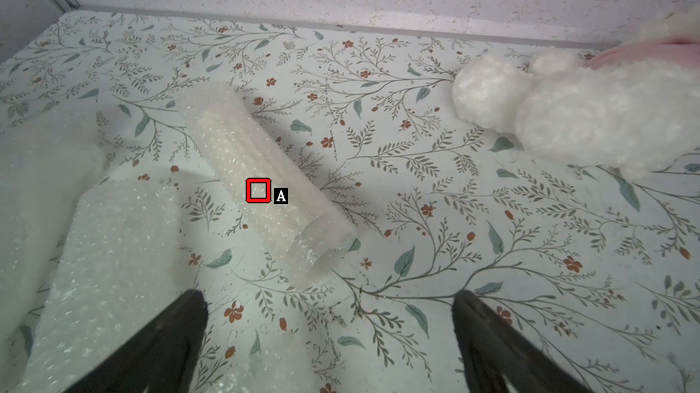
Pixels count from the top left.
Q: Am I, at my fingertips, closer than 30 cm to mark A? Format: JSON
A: {"result": true}
